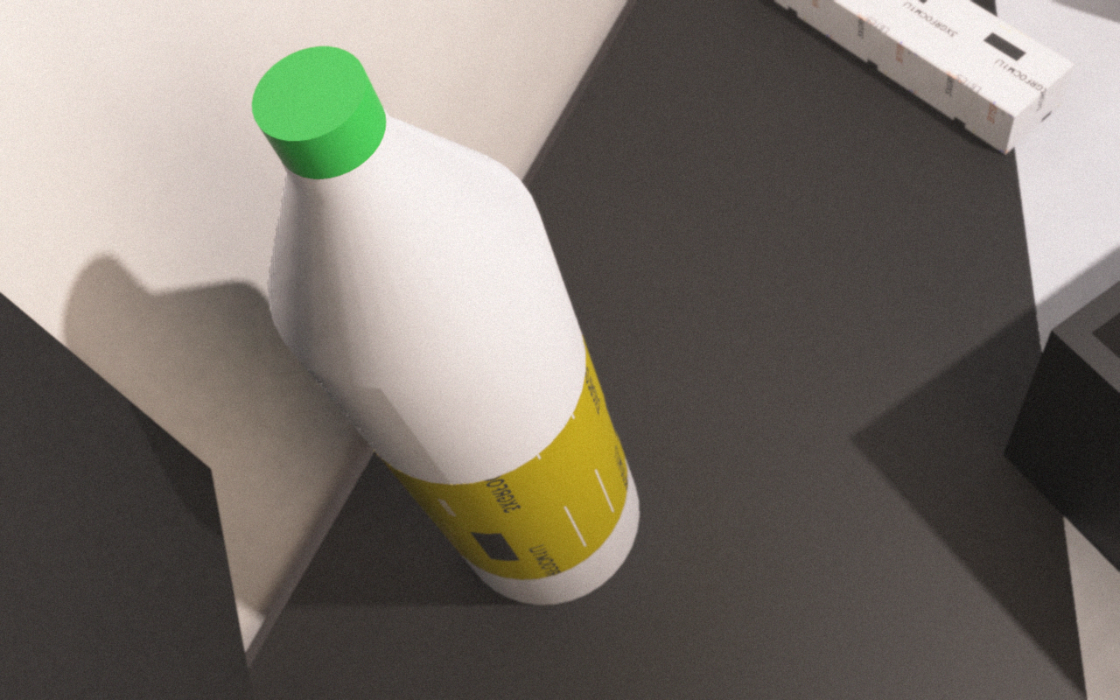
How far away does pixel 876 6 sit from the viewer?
2.051ft

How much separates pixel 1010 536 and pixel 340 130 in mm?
368

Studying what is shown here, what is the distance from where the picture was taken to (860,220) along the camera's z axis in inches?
23.76

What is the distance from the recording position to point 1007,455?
52.8 centimetres

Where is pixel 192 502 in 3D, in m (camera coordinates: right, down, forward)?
(-0.143, 0.060, 0.455)

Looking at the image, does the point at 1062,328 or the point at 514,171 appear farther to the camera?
the point at 514,171

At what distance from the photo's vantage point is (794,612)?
51.7cm

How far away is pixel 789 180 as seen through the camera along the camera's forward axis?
62.3 cm

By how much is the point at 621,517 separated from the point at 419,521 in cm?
11.3

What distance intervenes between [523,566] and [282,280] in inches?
7.78

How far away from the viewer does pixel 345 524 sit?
57.7 centimetres

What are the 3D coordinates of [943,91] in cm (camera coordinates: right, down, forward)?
(20.1, -13.5, 61.0)

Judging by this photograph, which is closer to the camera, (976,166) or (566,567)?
(566,567)

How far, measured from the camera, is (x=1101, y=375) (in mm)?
416

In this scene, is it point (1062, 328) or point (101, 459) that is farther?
point (1062, 328)

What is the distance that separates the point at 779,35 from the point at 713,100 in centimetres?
5.8

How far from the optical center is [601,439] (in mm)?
452

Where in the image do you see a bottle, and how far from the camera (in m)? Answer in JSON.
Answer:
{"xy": [443, 332], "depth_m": 0.329}
